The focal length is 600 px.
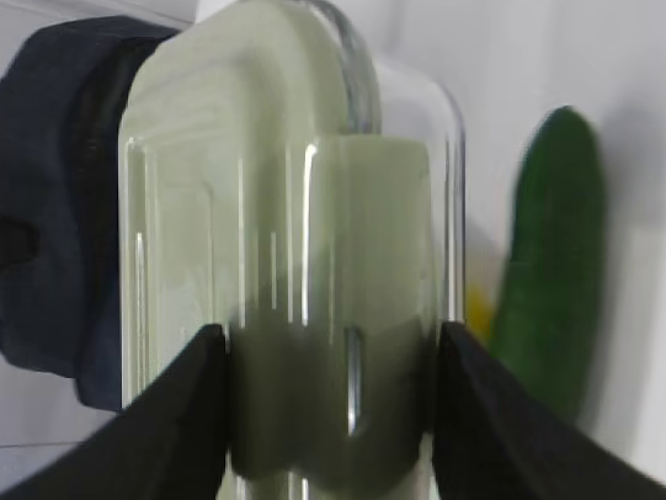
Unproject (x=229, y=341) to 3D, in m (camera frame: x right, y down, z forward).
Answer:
(-0.019, 0.017, 0.113)

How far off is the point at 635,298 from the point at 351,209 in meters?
0.189

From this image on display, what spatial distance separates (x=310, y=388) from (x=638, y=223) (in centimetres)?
19.4

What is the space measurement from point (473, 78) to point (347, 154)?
260 millimetres

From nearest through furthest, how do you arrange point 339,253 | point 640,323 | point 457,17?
point 339,253 → point 640,323 → point 457,17

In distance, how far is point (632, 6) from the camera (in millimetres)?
252

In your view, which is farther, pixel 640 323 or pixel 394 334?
pixel 640 323

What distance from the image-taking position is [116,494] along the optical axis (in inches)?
2.68

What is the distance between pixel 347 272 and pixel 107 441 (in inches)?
1.59

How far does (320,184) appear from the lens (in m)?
0.093

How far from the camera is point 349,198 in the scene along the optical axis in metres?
0.092

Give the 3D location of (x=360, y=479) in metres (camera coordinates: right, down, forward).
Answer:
(0.004, 0.036, 0.096)

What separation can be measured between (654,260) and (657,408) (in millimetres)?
55

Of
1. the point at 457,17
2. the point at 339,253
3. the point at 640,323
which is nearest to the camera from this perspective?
the point at 339,253

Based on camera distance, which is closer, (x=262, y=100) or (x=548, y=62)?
(x=262, y=100)

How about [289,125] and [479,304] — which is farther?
[479,304]

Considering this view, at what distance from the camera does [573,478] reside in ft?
0.229

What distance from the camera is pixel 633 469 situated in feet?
0.236

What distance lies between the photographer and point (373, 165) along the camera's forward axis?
0.093 m

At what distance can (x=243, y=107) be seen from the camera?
4.13 inches

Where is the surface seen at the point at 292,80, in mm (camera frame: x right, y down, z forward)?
(-7, -28, 98)

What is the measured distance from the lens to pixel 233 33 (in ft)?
0.374
